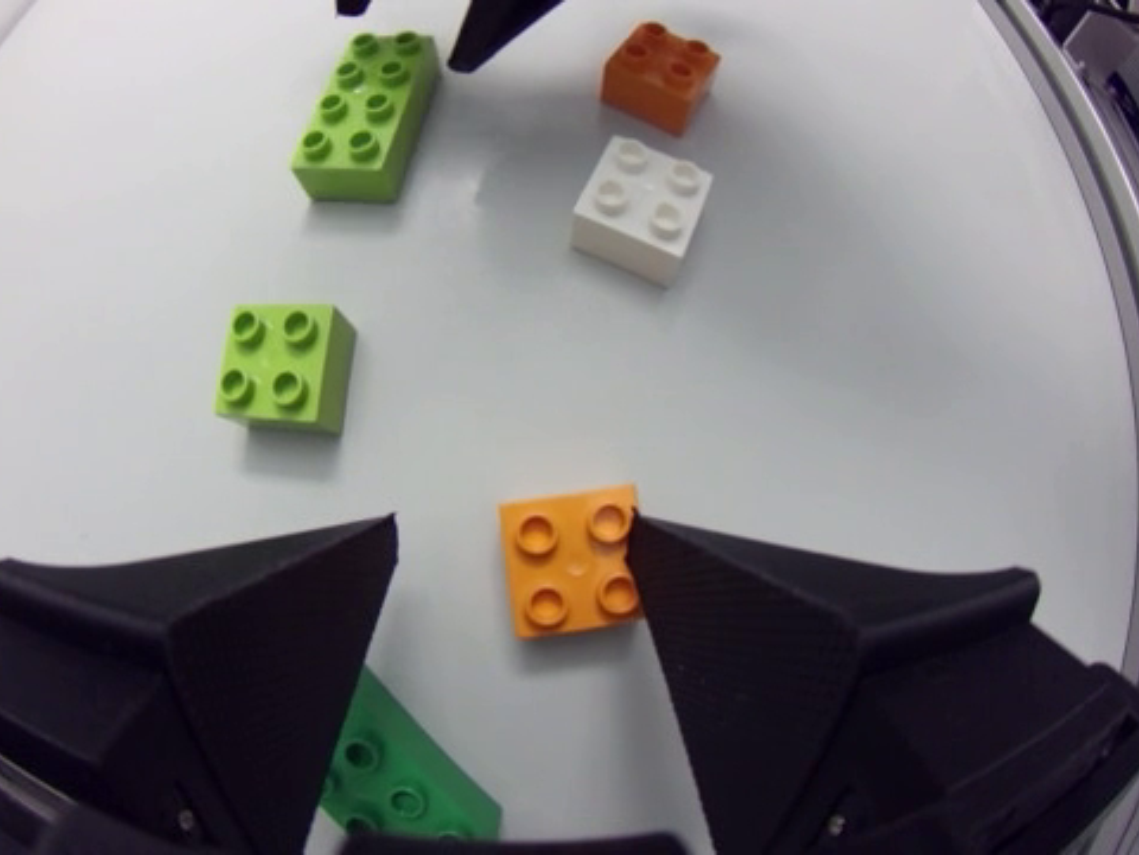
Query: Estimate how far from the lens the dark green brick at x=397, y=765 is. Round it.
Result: 10 centimeters
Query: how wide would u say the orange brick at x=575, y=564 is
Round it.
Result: 3 centimeters
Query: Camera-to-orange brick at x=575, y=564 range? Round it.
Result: 11 centimeters
